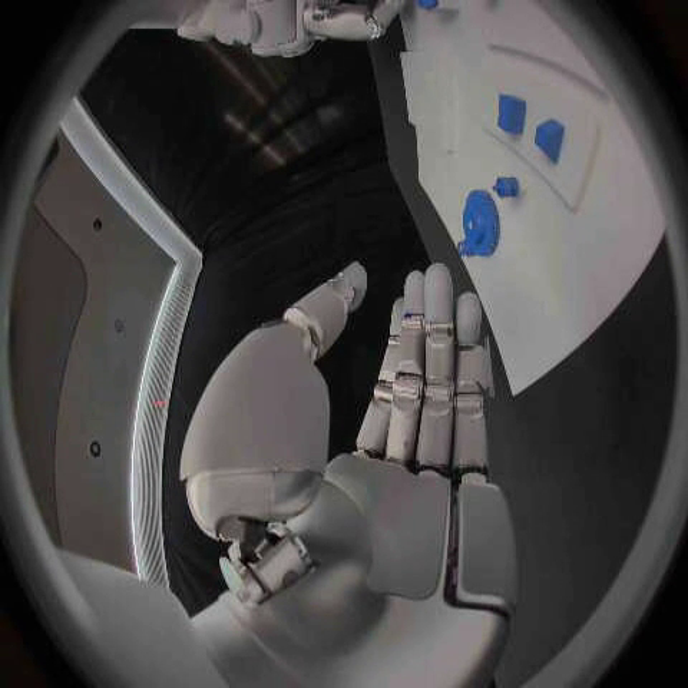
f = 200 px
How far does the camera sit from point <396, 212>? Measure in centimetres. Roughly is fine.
approximately 102 cm
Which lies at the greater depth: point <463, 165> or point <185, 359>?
point <185, 359>
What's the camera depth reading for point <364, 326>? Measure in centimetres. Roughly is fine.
approximately 86 cm
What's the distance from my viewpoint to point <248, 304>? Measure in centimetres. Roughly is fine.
approximately 108 cm
